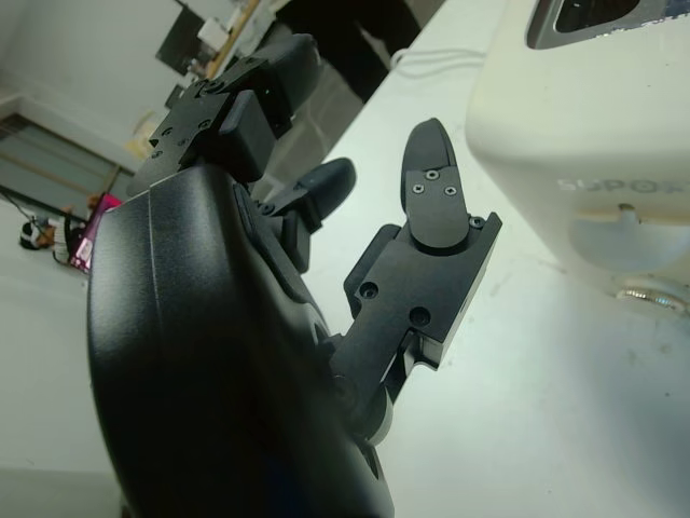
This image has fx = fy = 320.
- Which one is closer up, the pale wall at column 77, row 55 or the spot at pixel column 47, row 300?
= spot at pixel column 47, row 300
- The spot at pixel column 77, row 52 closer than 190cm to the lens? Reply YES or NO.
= NO
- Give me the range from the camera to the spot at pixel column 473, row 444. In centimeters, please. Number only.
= 22.8
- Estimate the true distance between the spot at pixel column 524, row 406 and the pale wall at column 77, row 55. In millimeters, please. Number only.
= 4160
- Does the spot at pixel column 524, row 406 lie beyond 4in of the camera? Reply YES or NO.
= YES
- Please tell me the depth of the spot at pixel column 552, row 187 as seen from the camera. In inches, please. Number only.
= 4.6
